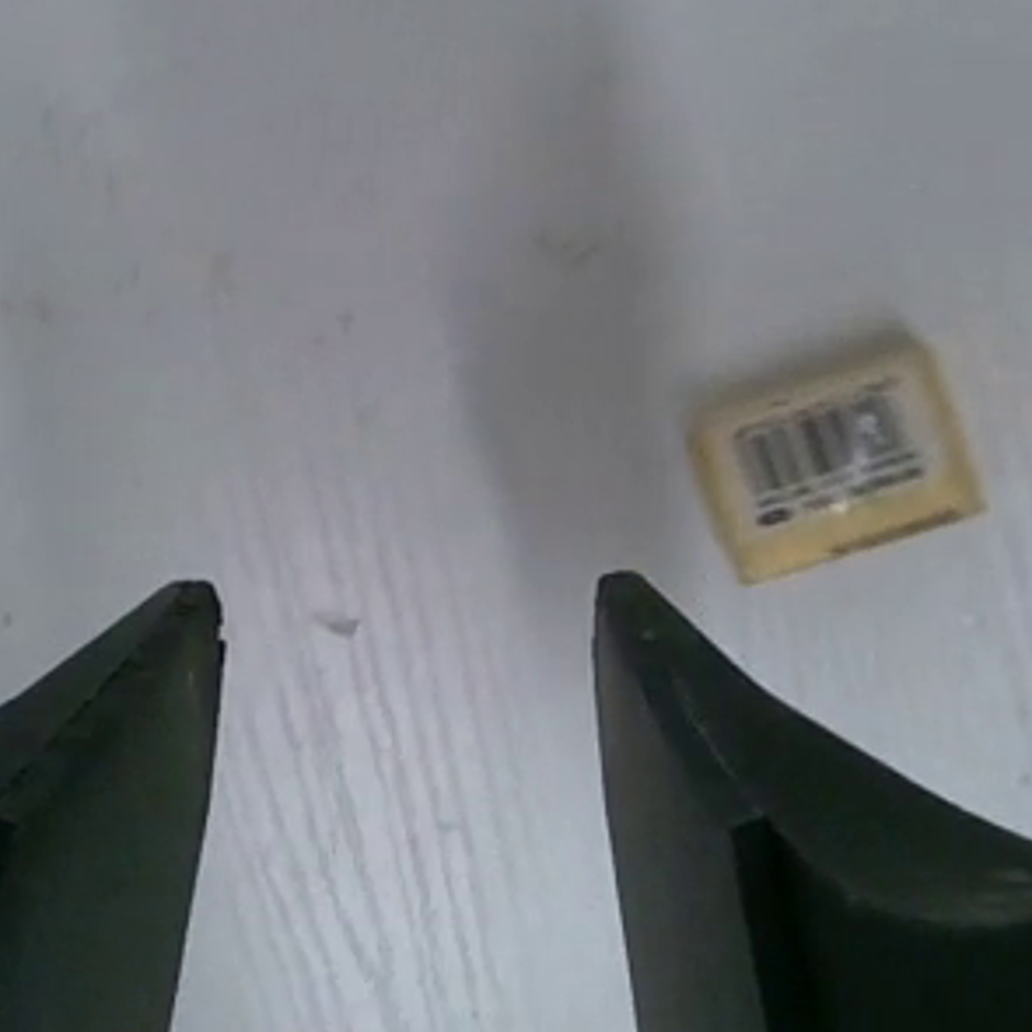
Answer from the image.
What depth would a depth sensor at the camera report for the small cream eraser at (823, 463) in inches? Roughly is fine.
Answer:
approx. 7 in
Does a 0.6 in opening suffice to grasp the small cream eraser at (823, 463) across its width? Answer yes or no.
Answer:
no
